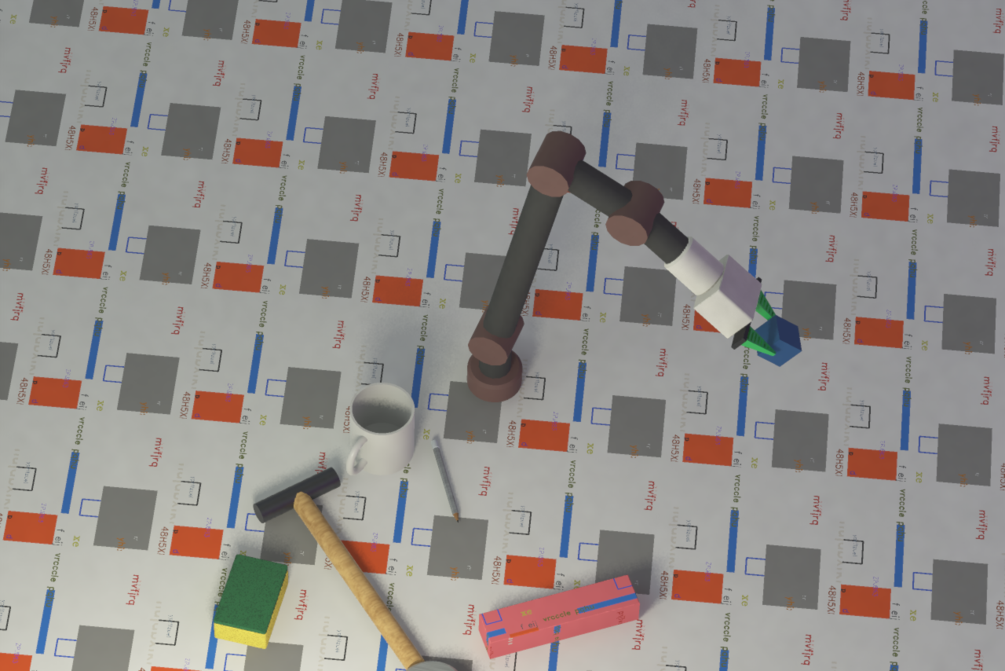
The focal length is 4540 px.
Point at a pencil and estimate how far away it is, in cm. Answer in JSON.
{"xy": [445, 479], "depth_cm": 566.0}
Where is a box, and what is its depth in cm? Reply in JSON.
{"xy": [558, 617], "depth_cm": 550.7}
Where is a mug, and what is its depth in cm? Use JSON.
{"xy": [381, 430], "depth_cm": 570.7}
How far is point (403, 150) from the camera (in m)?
5.982
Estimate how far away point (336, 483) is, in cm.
564.0
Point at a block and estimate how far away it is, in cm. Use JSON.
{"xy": [780, 339], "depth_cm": 543.3}
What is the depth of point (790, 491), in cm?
567.1
